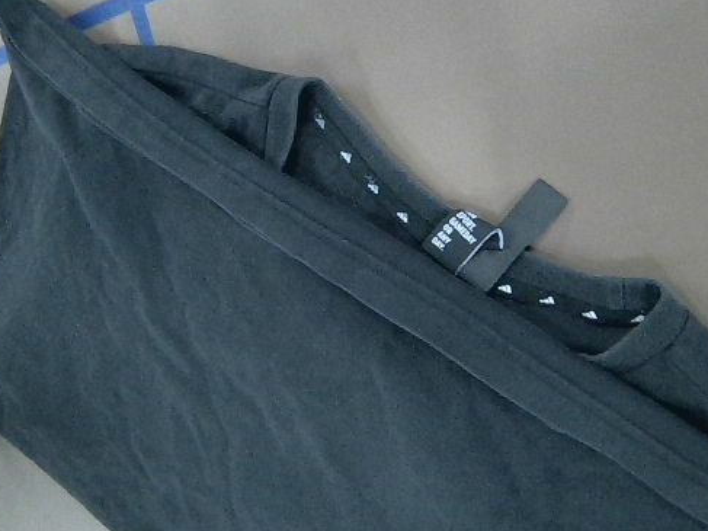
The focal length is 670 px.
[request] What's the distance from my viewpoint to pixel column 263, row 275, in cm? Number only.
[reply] 36.3
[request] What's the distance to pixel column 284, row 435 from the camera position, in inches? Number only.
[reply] 15.2
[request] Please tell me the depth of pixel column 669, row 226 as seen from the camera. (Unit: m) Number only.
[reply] 0.275
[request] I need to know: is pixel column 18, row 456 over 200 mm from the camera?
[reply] yes
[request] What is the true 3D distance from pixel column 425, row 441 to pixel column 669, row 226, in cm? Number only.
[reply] 15.8
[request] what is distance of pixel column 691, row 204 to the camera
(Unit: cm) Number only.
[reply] 27.0
